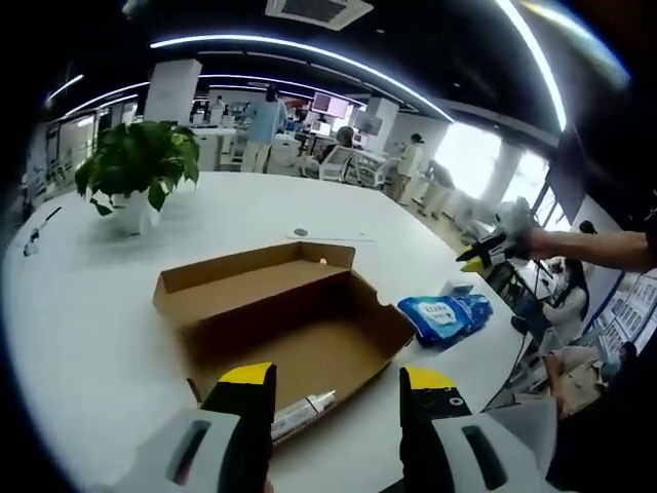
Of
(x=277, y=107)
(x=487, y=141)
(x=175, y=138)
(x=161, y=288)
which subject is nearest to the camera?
(x=161, y=288)

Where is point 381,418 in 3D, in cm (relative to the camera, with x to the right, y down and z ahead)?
(6.3, 21.9, 25.2)

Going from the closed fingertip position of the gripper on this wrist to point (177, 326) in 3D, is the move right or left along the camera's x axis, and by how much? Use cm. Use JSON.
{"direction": "left", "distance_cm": 17.6}

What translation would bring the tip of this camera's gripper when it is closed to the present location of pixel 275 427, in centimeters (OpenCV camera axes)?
(-6.6, 12.9, 6.1)

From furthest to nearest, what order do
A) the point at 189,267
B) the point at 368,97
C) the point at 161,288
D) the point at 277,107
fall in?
the point at 368,97, the point at 277,107, the point at 189,267, the point at 161,288

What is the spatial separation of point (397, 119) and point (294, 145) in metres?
3.840

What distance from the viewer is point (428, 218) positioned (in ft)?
11.840

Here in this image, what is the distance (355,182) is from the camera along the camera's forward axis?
3110mm

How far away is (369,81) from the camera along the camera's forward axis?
11.148ft

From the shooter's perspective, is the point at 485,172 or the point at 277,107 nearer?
the point at 277,107

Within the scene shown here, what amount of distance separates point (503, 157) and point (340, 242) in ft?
15.230

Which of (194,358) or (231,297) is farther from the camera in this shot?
(231,297)

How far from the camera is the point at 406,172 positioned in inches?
115.25

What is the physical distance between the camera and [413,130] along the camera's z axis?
14.579 feet

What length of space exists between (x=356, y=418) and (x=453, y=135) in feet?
17.884

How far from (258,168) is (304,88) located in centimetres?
422.6

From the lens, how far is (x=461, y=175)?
3833 mm

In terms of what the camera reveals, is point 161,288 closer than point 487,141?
Yes

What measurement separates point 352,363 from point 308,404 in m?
0.111

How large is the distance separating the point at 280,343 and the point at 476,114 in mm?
4813

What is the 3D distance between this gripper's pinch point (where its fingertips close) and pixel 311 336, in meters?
0.224

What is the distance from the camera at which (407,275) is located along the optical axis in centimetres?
58.1

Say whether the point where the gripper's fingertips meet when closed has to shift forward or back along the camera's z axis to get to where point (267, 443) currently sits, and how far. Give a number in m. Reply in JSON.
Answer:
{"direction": "back", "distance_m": 0.062}

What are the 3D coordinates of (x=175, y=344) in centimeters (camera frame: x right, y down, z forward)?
(-17.1, 8.2, 16.9)

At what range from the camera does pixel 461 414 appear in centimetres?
6.1

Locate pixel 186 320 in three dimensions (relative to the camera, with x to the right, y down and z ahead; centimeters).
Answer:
(-17.4, 6.3, 20.0)

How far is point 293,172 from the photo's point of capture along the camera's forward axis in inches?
108.14
